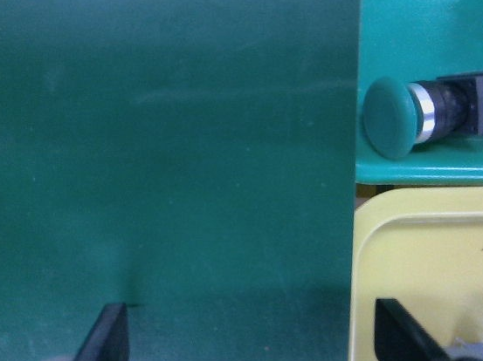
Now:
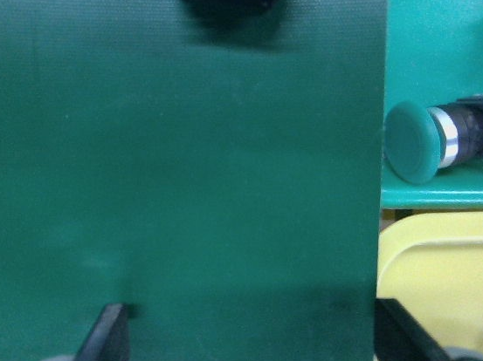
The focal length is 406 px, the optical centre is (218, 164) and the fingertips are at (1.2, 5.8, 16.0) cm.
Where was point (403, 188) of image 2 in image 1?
[380, 164]
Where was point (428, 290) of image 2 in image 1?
[407, 268]
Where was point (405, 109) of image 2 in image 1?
[384, 84]
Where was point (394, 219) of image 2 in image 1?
[372, 195]
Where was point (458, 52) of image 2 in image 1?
[438, 30]
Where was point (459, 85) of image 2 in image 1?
[439, 62]
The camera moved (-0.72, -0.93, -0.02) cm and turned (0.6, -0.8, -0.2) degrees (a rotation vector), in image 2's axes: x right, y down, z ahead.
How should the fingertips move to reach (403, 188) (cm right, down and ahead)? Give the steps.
Match in image 1: (380, 164)
Lens distortion: small
Corrected for the turn = (380, 164) rotated by (-0.6, 0.8, 0.2) degrees = (387, 169)
Shift in y = 169 - 188 = -19 px
Pixels from centre = 169 - 164 = 5 px
Depth = (focal length * move down - pixels from centre * move ahead) / shift = (406 * (-0.93) - 5 * (-0.02)) / (-19) = (-377.58 - (-0.1)) / (-19) = -377.48 / (-19) = 19.9 cm
Right of the camera = (x - centre x) * depth / focal length = (403 - 218) * 19.9 / 406 = 9.1 cm
Down from the camera = (y - centre y) * depth / focal length = (188 - 164) * 19.9 / 406 = 1.2 cm
Offset = (right, down, depth) - fingertips = (9.1, 1.2, 19.9) - (1.2, 5.8, 16.0) = (7.9, -4.6, 3.9) cm
Between the fingers? no
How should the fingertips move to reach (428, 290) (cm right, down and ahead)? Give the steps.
Match in image 1: (407, 268)
Lens distortion: small
Corrected for the turn = (407, 268) rotated by (-0.6, 0.8, 0.2) degrees = (414, 274)
Shift in y = 274 - 290 = -16 px
Pixels from centre = 274 - 164 = 110 px
Depth = (focal length * move down - pixels from centre * move ahead) / shift = (406 * (-0.93) - 110 * (-0.02)) / (-16) = (-377.58 - (-2.2)) / (-16) = -375.38 / (-16) = 23.5 cm
Right of the camera = (x - centre x) * depth / focal length = (428 - 218) * 23.5 / 406 = 12.2 cm
Down from the camera = (y - centre y) * depth / focal length = (290 - 164) * 23.5 / 406 = 7.3 cm
Offset = (right, down, depth) - fingertips = (12.2, 7.3, 23.5) - (1.2, 5.8, 16.0) = (11.0, 1.5, 7.5) cm
Between the fingers? no
